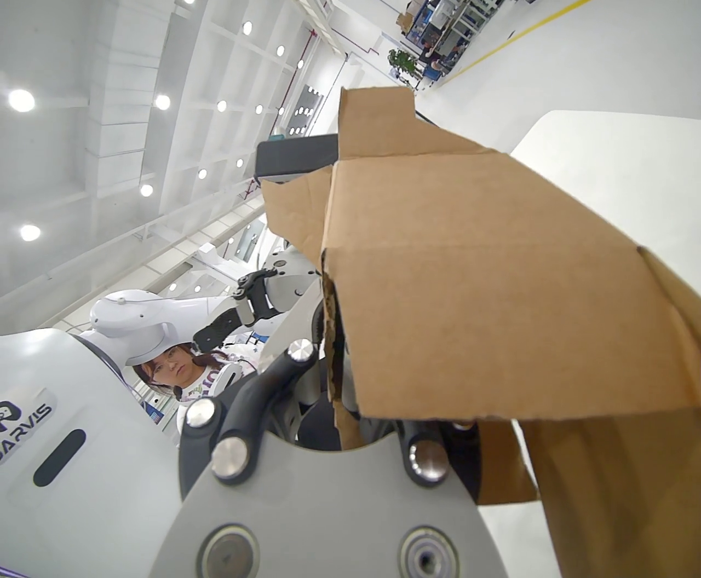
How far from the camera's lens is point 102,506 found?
27.6 centimetres

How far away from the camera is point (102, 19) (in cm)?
269.7

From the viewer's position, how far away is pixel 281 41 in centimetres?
487.0

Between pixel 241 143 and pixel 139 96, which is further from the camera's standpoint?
pixel 241 143

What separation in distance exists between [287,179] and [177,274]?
221.63 inches

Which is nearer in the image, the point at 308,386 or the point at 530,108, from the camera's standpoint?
the point at 308,386

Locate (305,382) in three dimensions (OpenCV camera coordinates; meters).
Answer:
(-0.014, 0.035, 0.080)

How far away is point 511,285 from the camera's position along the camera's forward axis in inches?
2.32

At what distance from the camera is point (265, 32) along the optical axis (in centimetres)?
446.3

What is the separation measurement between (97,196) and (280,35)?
4314 millimetres

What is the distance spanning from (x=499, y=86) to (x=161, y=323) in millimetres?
2326

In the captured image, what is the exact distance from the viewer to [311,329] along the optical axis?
9.5cm

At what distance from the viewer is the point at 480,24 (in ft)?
8.636

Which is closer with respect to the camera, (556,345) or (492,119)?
(556,345)

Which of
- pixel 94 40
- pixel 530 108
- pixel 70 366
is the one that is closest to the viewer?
pixel 70 366

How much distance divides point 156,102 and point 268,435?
18.464 feet

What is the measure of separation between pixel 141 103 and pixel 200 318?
5.028 m

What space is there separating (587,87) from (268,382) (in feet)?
5.176

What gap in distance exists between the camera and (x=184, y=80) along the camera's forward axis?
3862mm

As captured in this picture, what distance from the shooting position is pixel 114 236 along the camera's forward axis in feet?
13.454

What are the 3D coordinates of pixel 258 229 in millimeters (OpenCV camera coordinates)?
(-2121, -985, 6052)

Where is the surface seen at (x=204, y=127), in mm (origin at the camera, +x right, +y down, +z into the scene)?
(-2637, -2588, 4584)

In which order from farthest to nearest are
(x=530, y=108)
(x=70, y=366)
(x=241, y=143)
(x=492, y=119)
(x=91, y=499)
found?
1. (x=241, y=143)
2. (x=492, y=119)
3. (x=530, y=108)
4. (x=70, y=366)
5. (x=91, y=499)
